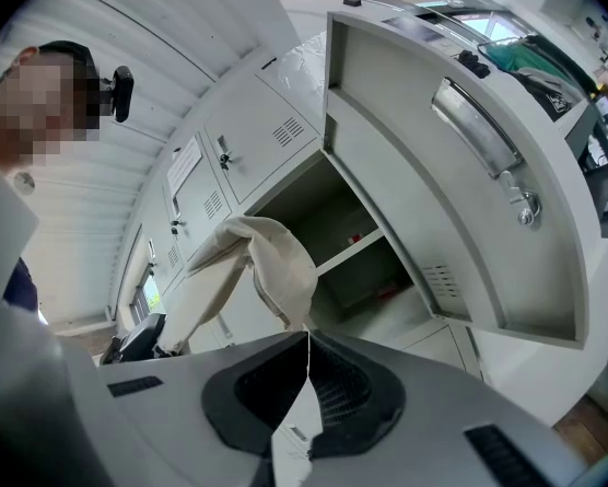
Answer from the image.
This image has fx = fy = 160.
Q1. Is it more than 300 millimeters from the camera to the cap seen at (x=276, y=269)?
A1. no

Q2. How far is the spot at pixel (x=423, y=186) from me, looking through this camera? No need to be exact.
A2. 158 millimeters

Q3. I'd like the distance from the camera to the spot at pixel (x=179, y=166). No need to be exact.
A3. 531 millimeters

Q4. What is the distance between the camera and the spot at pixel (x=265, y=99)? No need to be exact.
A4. 393 millimeters

